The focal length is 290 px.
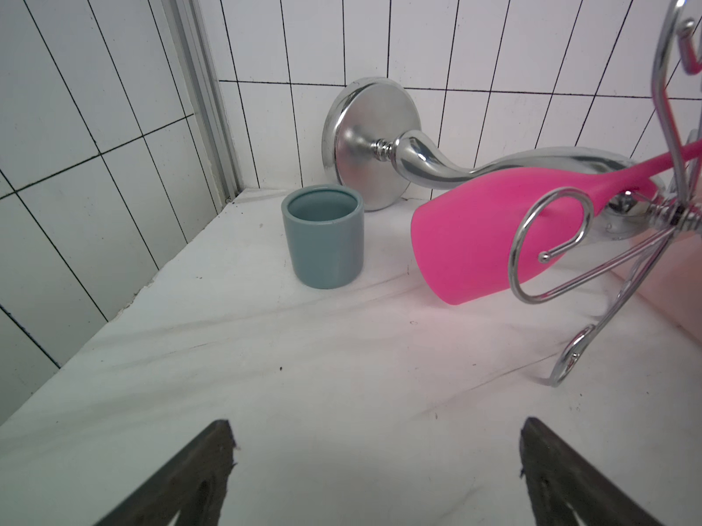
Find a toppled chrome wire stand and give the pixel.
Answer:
(366, 150)

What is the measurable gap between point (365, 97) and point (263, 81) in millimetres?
166

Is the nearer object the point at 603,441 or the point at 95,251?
the point at 603,441

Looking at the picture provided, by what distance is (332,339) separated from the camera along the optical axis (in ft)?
0.78

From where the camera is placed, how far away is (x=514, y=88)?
1.222 ft

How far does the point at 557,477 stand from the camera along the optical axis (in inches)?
2.79

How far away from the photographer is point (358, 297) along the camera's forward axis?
10.70 inches

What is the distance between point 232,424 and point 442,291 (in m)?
0.16

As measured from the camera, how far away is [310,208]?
0.29 m

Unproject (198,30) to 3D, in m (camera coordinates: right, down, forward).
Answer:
(-0.199, -0.284, 0.395)

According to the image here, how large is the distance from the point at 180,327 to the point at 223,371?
62mm

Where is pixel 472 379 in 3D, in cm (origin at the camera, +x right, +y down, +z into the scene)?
(8.8, 7.9, 20.9)

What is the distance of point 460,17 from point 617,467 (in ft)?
1.39

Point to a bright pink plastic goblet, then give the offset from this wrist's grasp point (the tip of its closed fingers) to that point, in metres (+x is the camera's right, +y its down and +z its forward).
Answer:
(485, 232), offset (0.078, -0.068, 0.081)

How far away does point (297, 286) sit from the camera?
286mm

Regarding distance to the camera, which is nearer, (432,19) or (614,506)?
(614,506)

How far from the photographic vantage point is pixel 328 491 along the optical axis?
0.16m

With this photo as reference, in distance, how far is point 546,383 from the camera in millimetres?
205

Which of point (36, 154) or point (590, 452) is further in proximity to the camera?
point (36, 154)
